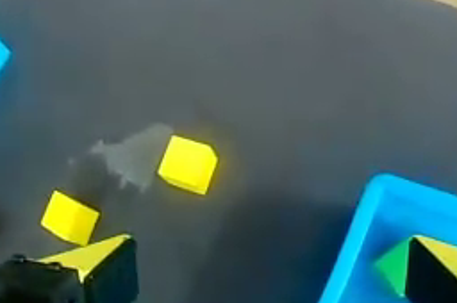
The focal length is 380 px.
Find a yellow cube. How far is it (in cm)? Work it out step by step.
Position in the image: (188, 166)
Opposite edges: (180, 186), (196, 140)
Size in the image = sqrt((196 - 180)^2 + (186 - 140)^2) = 49 px
True size ≈ 3.4 cm
Distance from the camera = focal length * true size / size in the image = 380 * 3.4 / 49 = 26.4 cm
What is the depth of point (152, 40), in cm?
33.8
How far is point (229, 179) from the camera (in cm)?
27.6
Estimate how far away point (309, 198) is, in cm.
26.7
